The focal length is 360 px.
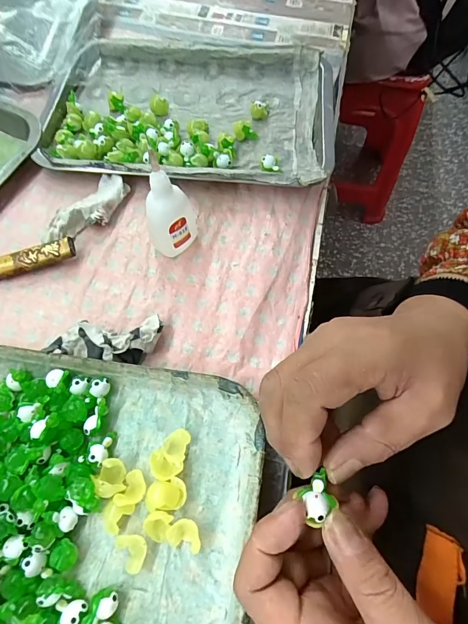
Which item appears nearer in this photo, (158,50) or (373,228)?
(158,50)

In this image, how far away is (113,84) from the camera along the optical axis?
43.8 centimetres

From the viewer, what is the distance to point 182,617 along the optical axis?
0.223 metres

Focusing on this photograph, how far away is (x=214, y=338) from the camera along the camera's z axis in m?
0.307

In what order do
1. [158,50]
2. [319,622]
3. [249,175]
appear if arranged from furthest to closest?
[158,50] > [249,175] > [319,622]

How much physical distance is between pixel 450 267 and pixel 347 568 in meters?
0.208

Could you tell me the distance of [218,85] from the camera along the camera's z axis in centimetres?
43.1

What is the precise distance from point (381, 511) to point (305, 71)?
1.497 ft

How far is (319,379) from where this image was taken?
0.177m

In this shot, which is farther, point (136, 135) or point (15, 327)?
point (136, 135)

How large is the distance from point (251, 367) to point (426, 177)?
130.1 centimetres

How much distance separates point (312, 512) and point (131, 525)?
129 millimetres

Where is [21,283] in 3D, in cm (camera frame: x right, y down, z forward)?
(-19.2, -2.6, 32.7)

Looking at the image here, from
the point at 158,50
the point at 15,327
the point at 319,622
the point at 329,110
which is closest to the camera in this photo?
the point at 319,622

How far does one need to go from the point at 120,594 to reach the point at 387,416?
198 mm

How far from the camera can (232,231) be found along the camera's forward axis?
0.353 metres

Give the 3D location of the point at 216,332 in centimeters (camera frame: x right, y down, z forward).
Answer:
(-1.5, 1.7, 31.0)

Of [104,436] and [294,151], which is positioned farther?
[294,151]

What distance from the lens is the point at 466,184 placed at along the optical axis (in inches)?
50.41

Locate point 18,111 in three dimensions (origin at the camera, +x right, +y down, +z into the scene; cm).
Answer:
(-22.9, -21.3, 38.4)

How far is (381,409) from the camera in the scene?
197 millimetres

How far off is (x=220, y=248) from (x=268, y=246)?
0.151ft

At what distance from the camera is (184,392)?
0.274 m
